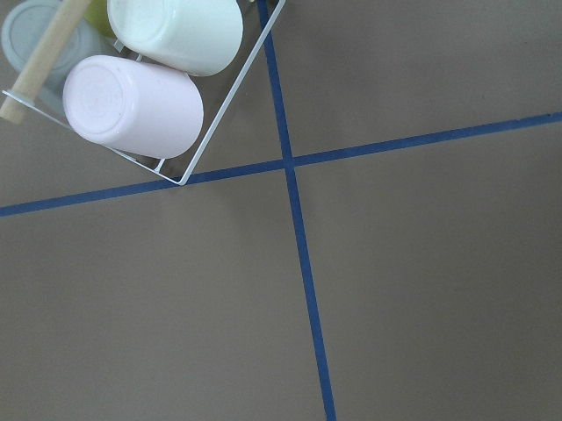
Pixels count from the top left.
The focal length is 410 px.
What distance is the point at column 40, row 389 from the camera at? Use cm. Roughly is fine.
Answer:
42 cm
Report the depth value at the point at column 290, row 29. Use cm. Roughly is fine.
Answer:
43 cm
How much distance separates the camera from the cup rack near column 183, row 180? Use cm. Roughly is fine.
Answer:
42 cm
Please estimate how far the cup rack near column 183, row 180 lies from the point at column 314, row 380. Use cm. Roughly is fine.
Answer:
24 cm
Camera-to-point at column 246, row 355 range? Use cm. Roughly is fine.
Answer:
41 cm
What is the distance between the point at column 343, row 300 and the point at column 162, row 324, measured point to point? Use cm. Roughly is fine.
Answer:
19 cm
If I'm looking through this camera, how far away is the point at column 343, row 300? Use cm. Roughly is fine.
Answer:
41 cm
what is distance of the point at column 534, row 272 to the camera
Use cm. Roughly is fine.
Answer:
40 cm
